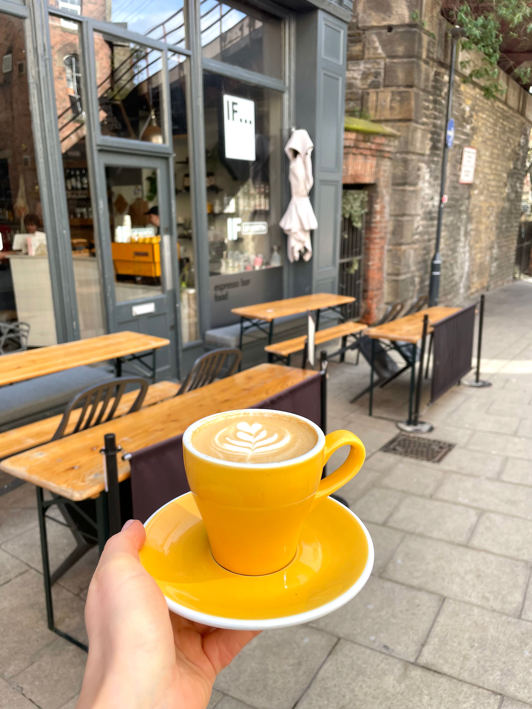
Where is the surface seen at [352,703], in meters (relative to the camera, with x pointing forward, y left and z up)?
(2.18, -0.36, -1.44)

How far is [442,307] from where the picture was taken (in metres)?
7.37

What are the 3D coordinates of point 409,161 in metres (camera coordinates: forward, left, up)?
(9.21, -2.51, 3.37)

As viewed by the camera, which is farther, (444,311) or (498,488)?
(444,311)

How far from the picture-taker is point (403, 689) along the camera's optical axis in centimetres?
223

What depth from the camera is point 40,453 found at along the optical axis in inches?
96.4

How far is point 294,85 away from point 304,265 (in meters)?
2.44

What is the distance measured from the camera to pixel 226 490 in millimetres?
768

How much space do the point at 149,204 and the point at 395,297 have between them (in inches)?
214

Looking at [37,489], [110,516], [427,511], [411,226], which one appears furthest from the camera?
[411,226]

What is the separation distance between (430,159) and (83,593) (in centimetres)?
959

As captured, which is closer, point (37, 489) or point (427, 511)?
point (37, 489)

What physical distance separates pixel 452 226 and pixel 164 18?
792cm

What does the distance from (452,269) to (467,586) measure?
10.2m

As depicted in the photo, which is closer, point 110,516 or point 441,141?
point 110,516

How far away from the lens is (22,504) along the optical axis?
3.83 m

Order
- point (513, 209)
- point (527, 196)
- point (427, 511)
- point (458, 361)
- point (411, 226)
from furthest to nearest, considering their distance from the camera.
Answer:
point (527, 196), point (513, 209), point (411, 226), point (458, 361), point (427, 511)

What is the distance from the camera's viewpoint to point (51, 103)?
4.64 m

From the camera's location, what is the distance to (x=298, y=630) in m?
2.61

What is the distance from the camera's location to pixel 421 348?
16.8 ft

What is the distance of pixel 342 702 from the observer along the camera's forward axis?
2.19 meters

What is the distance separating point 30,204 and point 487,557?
4.54 m

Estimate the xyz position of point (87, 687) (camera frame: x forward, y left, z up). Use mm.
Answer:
(746, 252, -471)
